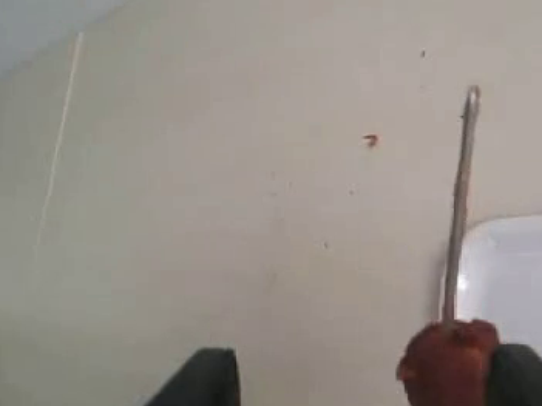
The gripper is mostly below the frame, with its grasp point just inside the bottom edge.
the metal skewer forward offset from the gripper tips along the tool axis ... 27.4 cm
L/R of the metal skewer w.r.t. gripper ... right
